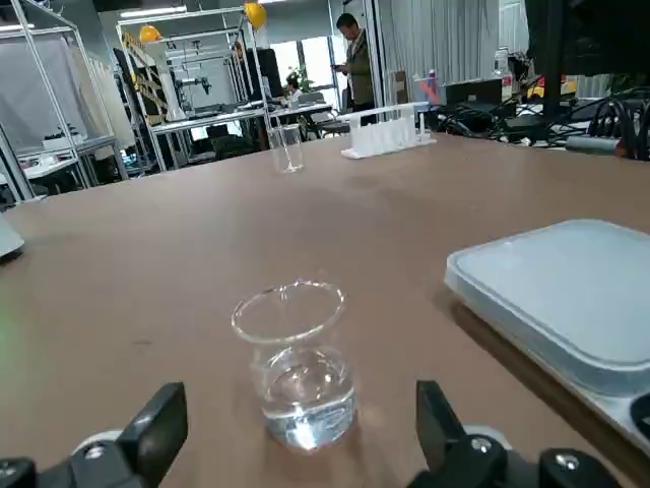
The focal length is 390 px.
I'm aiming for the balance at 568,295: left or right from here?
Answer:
right
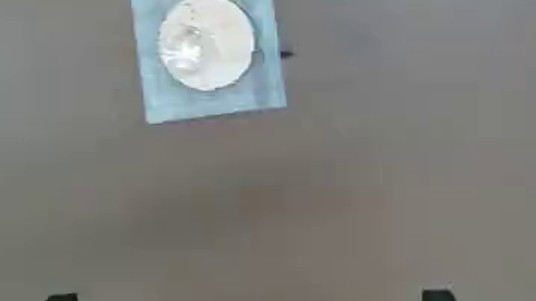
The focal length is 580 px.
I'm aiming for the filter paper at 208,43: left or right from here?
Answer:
left
